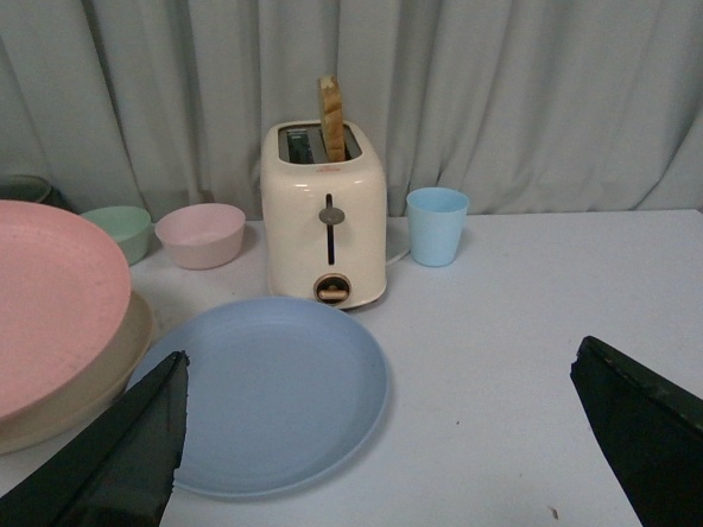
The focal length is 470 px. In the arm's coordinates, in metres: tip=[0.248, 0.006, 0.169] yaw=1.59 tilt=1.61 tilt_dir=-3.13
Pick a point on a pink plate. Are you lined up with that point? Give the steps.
Pink plate: at (36, 280)
Going straight down, the gripper lands: below the image
Offset right in the image ≈ -0.270 m
Offset up in the image ≈ 0.279 m
Image right, in the arm's axes = (cos(yaw), sin(yaw)) = (cos(1.59), sin(1.59)) = (-0.019, 1.000)
Image up, in the arm's axes = (-sin(yaw), cos(yaw)) = (-1.000, -0.019)
Move = offset right · image right + offset up · image up = -0.270 · (-0.019, 1.000) + 0.279 · (-1.000, -0.019) = (-0.274, -0.275) m
Target = tip + move = (0.248, 0.006) + (-0.274, -0.275) = (-0.026, -0.269) m
Distance to move = √((-0.274)² + (-0.275)²) = 0.388 m
Lined up (within 0.02 m)? 0.388 ≥ 0.02, so no
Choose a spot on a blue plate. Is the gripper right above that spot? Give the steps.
Blue plate: at (290, 375)
Going straight down, the gripper lands: below the image
Offset right in the image ≈ -0.048 m
Offset up in the image ≈ 0.266 m
Image right, in the arm's axes = (cos(yaw), sin(yaw)) = (cos(1.59), sin(1.59)) = (-0.019, 1.000)
Image up, in the arm's axes = (-sin(yaw), cos(yaw)) = (-1.000, -0.019)
Move = offset right · image right + offset up · image up = -0.048 · (-0.019, 1.000) + 0.266 · (-1.000, -0.019) = (-0.265, -0.053) m
Target = tip + move = (0.248, 0.006) + (-0.265, -0.053) = (-0.017, -0.047) m
Distance to move = √((-0.265)² + (-0.053)²) = 0.270 m
Lined up (within 0.02 m)? 0.270 ≥ 0.02, so no
